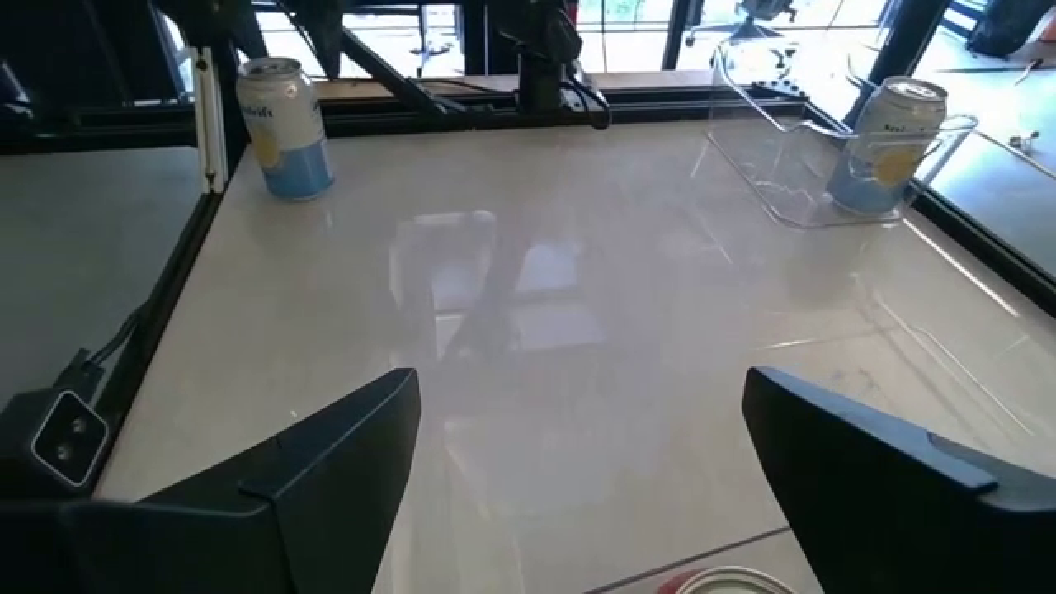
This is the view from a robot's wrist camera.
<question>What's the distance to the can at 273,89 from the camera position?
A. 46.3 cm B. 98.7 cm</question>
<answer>A</answer>
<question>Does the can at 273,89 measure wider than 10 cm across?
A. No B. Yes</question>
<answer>A</answer>
